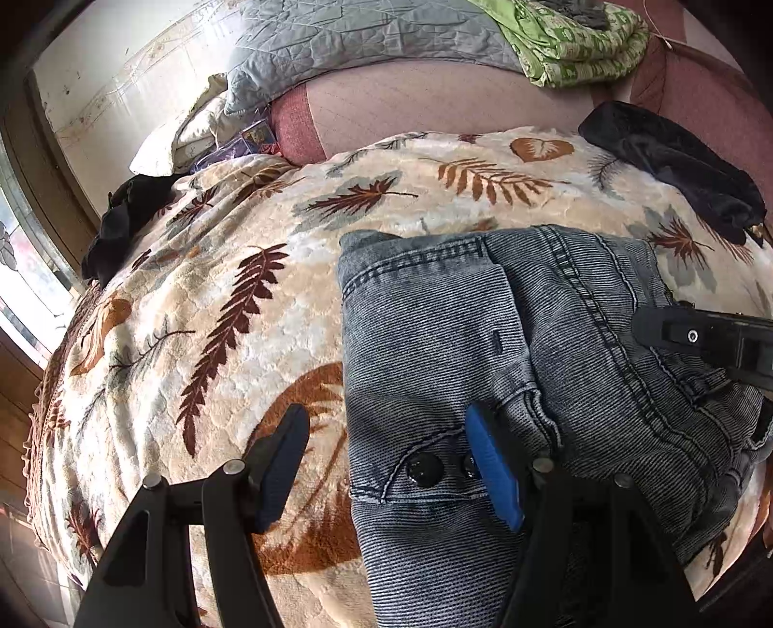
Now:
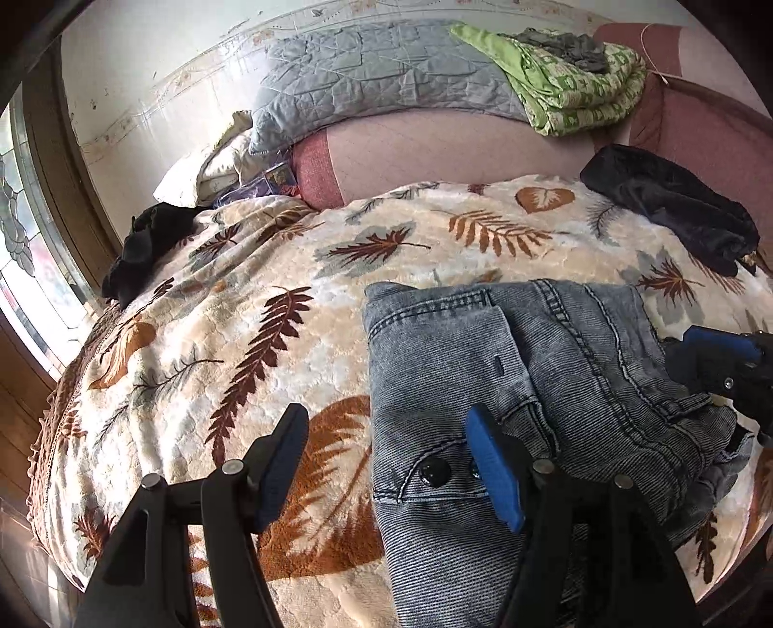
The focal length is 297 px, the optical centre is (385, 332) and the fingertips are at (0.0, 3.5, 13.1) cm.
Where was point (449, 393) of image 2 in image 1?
[438, 374]
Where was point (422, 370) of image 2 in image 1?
[406, 345]
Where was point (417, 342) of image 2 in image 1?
[400, 307]
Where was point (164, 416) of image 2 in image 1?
[138, 397]
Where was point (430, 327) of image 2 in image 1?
[414, 286]
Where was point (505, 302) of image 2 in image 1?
[504, 252]
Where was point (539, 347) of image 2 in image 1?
[544, 313]
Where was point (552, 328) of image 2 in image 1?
[560, 287]
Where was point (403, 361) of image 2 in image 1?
[382, 332]
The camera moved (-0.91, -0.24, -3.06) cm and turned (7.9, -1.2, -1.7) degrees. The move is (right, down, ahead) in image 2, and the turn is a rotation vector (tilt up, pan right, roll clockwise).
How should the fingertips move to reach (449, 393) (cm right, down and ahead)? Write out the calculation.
Match in image 1: (438, 374)
Lens distortion: too large to triangulate
Estimated depth: about 14.3 cm
Right of the camera = (x - centre x) * depth / focal length = (449 - 385) * 14.3 / 297 = 3.1 cm
Down from the camera = (y - centre y) * depth / focal length = (393 - 332) * 14.3 / 297 = 2.9 cm
From the fingertips = (right, down, depth) - fingertips = (3.1, 2.9, 14.3) - (0.0, 3.5, 13.1) = (3.1, -0.6, 1.2) cm
Would the fingertips close on that exact spot? maybe
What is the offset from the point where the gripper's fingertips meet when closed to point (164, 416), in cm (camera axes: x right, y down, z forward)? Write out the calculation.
Match in image 1: (138, 397)
Lens distortion: too large to triangulate
Estimated depth: about 22.8 cm
Right of the camera: about -22.1 cm
Down from the camera: about 8.4 cm
From the fingertips = (right, down, depth) - fingertips = (-22.1, 8.4, 22.8) - (0.0, 3.5, 13.1) = (-22.1, 4.9, 9.7) cm
Would the fingertips close on that exact spot? no
